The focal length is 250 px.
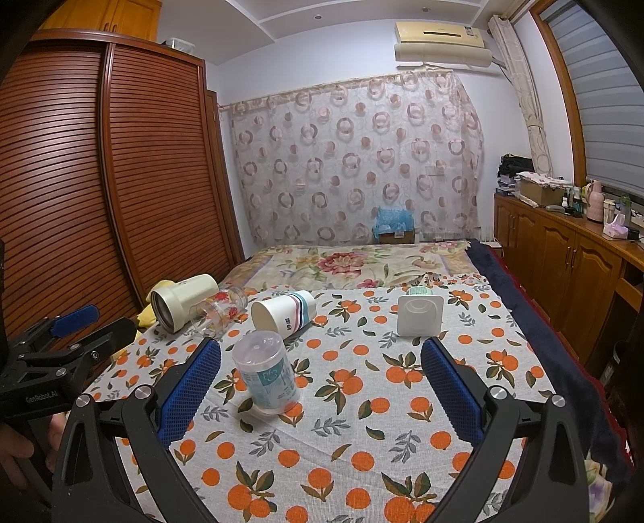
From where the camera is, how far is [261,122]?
2.012 meters

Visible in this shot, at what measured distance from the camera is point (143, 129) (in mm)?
769

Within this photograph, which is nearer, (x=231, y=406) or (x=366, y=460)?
(x=366, y=460)

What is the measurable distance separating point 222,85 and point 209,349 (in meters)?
2.863

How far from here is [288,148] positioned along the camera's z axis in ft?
6.805

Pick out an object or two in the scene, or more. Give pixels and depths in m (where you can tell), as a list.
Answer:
- striped paper cup (284, 314): 0.342 m
- flowered glass (219, 312)
- white square cup (420, 316): 0.317 m
- cream mug (183, 302): 0.413 m
- wooden cabinet (574, 269)

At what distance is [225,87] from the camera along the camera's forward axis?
191.6cm

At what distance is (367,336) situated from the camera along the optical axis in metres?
0.349

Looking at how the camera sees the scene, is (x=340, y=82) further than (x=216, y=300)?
Yes

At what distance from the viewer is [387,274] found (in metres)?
1.148

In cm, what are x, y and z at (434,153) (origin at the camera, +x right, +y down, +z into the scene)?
(96.9, -100.9, 178.5)

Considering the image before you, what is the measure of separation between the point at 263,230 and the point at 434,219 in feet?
5.388

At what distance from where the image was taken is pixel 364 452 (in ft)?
0.603

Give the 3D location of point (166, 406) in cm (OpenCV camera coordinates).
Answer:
(-5.2, 4.5, 6.2)

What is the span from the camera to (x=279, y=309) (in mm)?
341

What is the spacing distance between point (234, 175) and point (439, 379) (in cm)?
257.2

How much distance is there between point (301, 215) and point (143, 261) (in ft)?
5.329

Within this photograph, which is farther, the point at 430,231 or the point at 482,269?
the point at 430,231
